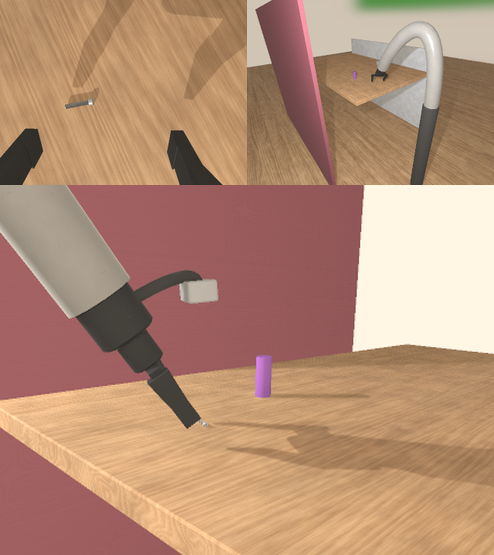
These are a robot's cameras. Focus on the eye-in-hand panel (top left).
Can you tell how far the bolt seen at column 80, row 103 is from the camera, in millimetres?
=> approximately 154 millimetres
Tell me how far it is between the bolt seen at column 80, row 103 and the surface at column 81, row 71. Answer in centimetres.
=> approximately 3.0 centimetres
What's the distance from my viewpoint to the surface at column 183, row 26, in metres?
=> approximately 0.167 metres
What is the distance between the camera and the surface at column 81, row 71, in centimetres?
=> approximately 16.4 centimetres
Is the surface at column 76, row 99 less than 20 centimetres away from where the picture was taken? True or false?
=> true
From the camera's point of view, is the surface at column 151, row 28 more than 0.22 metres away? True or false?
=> false
